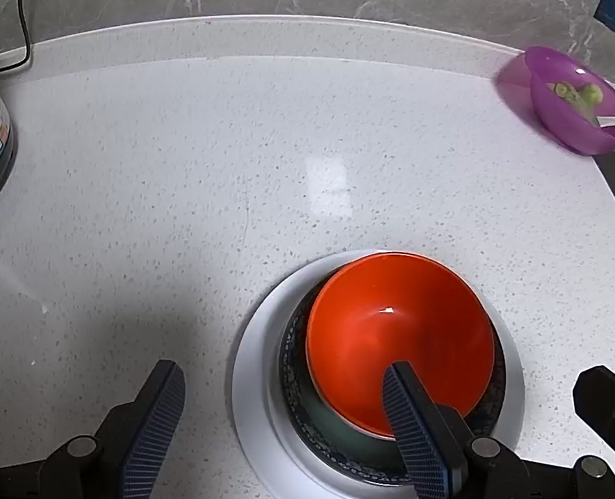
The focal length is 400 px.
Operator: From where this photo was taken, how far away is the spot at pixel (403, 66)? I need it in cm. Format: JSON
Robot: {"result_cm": 53.0}
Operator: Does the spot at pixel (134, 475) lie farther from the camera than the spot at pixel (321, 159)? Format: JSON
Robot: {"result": false}
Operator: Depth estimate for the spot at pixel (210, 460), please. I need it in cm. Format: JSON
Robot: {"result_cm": 24.0}
